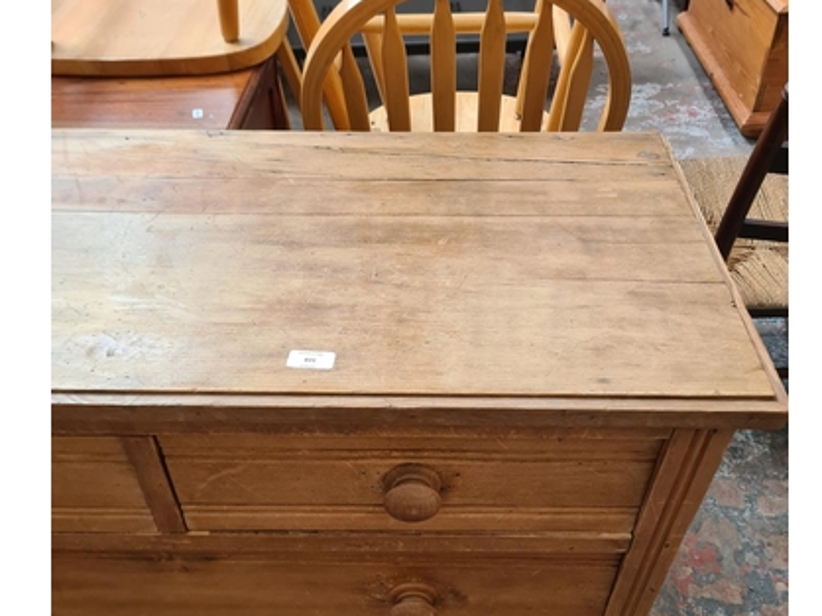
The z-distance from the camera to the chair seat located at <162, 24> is 151.0 centimeters.
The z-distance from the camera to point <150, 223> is 87.6 centimeters.
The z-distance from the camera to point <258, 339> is 77.5 centimeters.
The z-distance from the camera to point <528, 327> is 78.7 centimeters.
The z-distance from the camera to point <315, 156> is 95.8 centimeters.
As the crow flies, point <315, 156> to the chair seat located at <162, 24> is 72.4 centimeters.
